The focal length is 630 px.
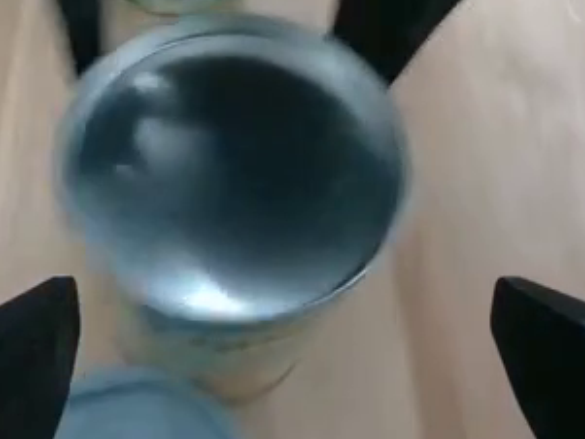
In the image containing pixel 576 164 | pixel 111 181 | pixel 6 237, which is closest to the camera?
pixel 111 181

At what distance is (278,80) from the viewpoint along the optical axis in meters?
0.126

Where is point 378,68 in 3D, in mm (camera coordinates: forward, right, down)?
(153, 20, -36)

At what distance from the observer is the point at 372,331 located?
214mm

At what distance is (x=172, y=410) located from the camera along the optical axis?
0.167m

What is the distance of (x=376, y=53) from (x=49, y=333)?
0.099 meters

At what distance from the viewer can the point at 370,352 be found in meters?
0.211

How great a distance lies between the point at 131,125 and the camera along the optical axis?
120 millimetres

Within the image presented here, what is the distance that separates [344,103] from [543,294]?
0.051 metres

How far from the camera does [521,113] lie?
10.40 inches

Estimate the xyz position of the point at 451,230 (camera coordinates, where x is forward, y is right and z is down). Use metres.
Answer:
(0.236, 0.057, 0.004)

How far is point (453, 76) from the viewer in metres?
0.267

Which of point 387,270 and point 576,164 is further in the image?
point 576,164

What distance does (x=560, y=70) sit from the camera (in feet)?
0.910

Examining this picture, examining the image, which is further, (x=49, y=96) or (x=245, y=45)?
(x=49, y=96)

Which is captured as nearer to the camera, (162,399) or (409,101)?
(162,399)

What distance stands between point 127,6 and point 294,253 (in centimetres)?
18.0

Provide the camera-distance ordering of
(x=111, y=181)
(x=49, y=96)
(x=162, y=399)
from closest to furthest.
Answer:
(x=111, y=181) → (x=162, y=399) → (x=49, y=96)

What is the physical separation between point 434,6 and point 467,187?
11.3 centimetres

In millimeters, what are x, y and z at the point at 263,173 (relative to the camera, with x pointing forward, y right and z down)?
(121, -6, -9)

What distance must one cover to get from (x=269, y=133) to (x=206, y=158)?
0.044 ft

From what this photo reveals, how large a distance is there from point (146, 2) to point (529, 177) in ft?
0.549

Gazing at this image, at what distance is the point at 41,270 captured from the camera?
0.204 m
